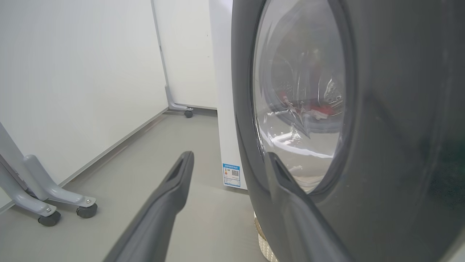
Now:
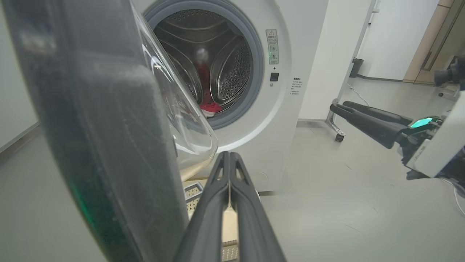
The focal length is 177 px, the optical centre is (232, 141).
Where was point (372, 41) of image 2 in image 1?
out of view
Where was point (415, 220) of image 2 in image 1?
out of view
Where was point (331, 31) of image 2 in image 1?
out of view
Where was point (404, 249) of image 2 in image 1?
out of view
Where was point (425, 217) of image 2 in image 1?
out of view
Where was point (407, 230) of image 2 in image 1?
out of view
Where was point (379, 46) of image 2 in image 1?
out of view
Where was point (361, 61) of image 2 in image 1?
out of view
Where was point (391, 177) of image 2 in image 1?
out of view
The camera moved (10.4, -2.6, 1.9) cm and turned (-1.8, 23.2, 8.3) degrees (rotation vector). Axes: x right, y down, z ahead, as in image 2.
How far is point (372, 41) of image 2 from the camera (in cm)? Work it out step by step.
Same point in image 1: out of view, so can't triangulate
Estimated depth ~ 254.2 cm
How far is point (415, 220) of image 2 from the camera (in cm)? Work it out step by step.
Same point in image 1: out of view, so can't triangulate
Estimated depth ~ 65.8 cm
